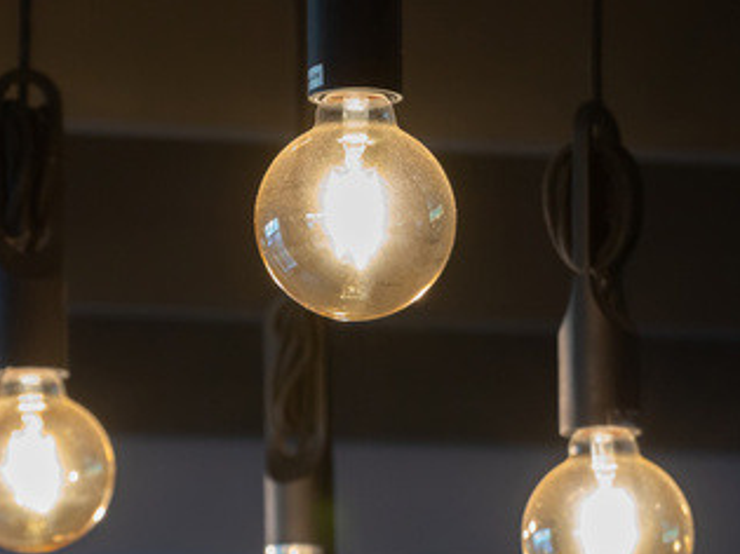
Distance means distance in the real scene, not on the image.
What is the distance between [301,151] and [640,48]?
3.09 meters

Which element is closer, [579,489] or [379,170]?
[379,170]

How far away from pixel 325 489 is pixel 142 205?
2417 mm

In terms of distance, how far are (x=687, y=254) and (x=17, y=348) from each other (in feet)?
11.0

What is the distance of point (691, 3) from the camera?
547cm

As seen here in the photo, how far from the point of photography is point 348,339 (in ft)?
25.9

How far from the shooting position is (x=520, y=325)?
22.5 feet

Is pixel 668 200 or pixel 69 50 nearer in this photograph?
pixel 69 50

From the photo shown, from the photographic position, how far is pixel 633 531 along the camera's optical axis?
3315 mm

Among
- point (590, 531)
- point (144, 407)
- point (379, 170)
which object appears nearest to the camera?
point (379, 170)

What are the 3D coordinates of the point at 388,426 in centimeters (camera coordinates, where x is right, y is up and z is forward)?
(4, -32, 828)

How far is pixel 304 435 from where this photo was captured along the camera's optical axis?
4271mm

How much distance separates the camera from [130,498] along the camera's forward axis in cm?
844

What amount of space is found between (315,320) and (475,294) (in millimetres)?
2419

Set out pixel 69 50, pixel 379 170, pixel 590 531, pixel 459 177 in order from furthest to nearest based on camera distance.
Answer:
pixel 459 177 > pixel 69 50 > pixel 590 531 > pixel 379 170

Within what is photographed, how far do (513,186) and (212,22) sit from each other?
1.39 m

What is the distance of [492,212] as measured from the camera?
667 centimetres

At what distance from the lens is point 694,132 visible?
217 inches

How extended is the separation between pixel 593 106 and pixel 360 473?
17.3ft

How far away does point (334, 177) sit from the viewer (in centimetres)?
242

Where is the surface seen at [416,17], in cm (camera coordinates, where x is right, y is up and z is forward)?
(6, 36, 534)

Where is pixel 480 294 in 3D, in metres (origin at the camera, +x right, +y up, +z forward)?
(0.19, -0.03, 6.78)

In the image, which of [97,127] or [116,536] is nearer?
[97,127]
